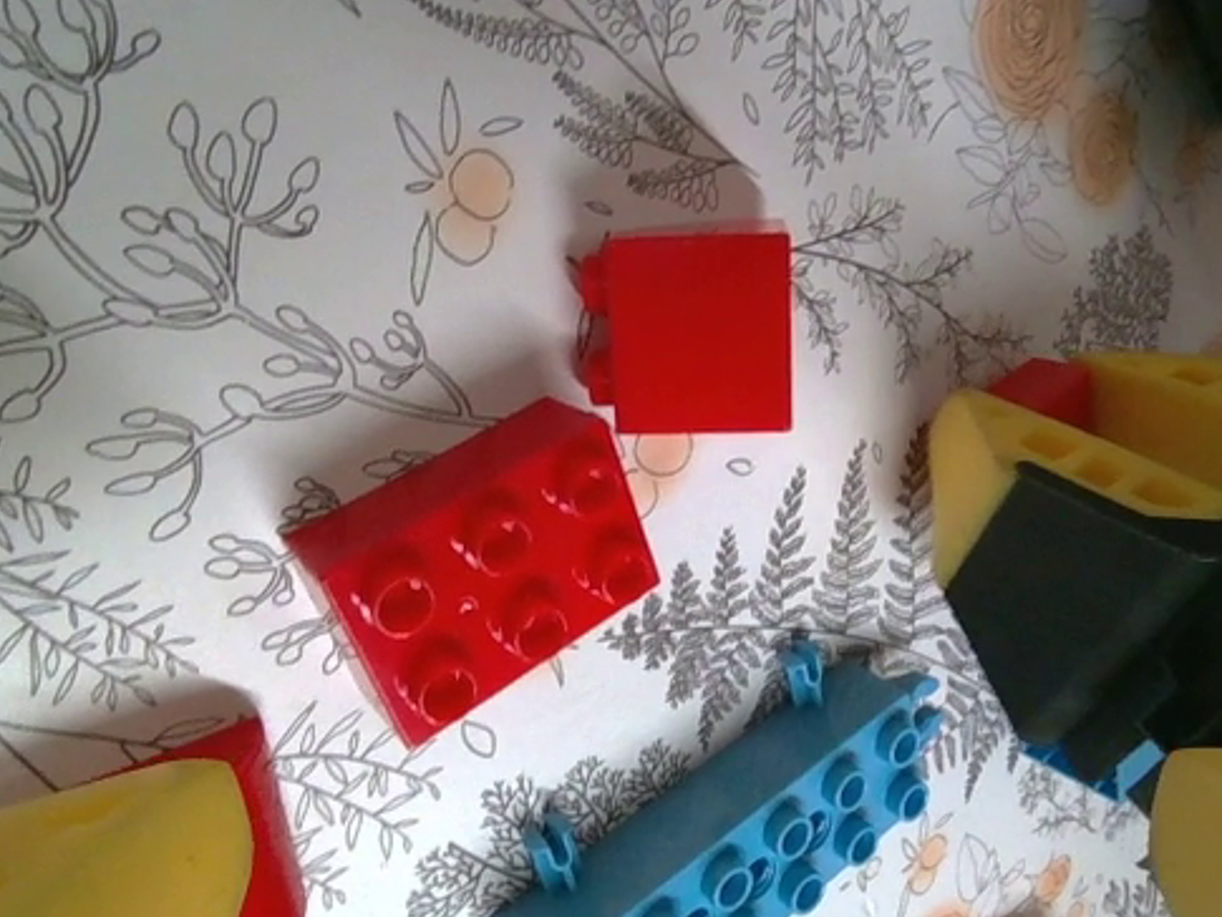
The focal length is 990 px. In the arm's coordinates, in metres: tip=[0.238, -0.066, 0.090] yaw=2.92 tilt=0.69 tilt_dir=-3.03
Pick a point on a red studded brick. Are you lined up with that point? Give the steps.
Red studded brick: at (474, 565)
Going straight down, the gripper lands at: (443, 606)
Offset right in the image ≈ 0.005 m
Offset up in the image ≈ 0.005 m
Image right, in the arm's axes = (cos(yaw), sin(yaw)) = (cos(2.92), sin(2.92)) = (-0.976, 0.220)
Image up, in the arm's axes = (-sin(yaw), cos(yaw)) = (-0.220, -0.976)
Move = offset right · image right + offset up · image up = 0.005 · (-0.976, 0.220) + 0.005 · (-0.220, -0.976) = (-0.006, -0.004) m
New position = tip + move = (0.238, -0.066) + (-0.006, -0.004) = (0.232, -0.070) m
Length of the move = √((-0.006)² + (-0.004)²) = 0.007 m
Lined up (within 0.02 m)? 0.007 < 0.02, so yes
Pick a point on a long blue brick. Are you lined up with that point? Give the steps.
Long blue brick: at (726, 880)
Going straight down, the gripper lands at: (443, 606)
Offset right in the image ≈ 0.049 m
Offset up in the image ≈ -0.069 m
Image right, in the arm's axes = (cos(yaw), sin(yaw)) = (cos(2.92), sin(2.92)) = (-0.976, 0.220)
Image up, in the arm's axes = (-sin(yaw), cos(yaw)) = (-0.220, -0.976)
Move = offset right · image right + offset up · image up = 0.049 · (-0.976, 0.220) + (-0.069) · (-0.220, -0.976) = (-0.033, 0.078) m
New position = tip + move = (0.238, -0.066) + (-0.033, 0.078) = (0.205, 0.012) m
Length of the move = √((-0.033)² + 0.078²) = 0.085 m
Lined up (within 0.02 m)? 0.085 ≥ 0.02, so no
